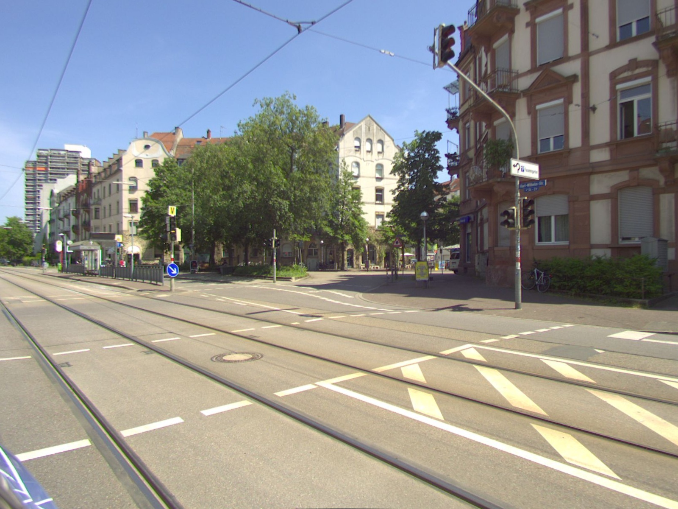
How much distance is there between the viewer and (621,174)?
15.4 m

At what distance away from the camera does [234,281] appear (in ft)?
105

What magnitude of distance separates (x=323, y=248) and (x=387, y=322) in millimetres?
42726

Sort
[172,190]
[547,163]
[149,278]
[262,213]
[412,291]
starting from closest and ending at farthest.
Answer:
[547,163], [412,291], [149,278], [262,213], [172,190]

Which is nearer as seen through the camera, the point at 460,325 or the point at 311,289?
the point at 460,325

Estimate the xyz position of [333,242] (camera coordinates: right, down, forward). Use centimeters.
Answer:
(-64, -132, 4913)

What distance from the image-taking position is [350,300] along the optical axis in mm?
16864

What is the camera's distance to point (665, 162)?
538 inches

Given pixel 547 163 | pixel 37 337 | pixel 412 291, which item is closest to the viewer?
pixel 37 337

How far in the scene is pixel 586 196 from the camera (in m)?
16.2

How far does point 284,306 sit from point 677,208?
1369cm

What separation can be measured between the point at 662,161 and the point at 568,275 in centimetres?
464

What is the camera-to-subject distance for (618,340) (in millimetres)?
7699

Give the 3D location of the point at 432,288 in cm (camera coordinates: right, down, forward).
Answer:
(457, 161, 2071)

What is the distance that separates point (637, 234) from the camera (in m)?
15.3

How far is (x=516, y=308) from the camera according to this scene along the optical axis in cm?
1271

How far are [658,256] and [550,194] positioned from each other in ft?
16.7

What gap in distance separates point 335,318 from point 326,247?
42.6 meters

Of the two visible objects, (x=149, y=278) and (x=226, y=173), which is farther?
(x=226, y=173)

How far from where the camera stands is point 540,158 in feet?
57.4

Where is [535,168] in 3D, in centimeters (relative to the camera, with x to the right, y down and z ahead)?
(596, -253, 1270)

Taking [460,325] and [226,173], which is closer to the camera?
[460,325]

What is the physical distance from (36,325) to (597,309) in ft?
46.8
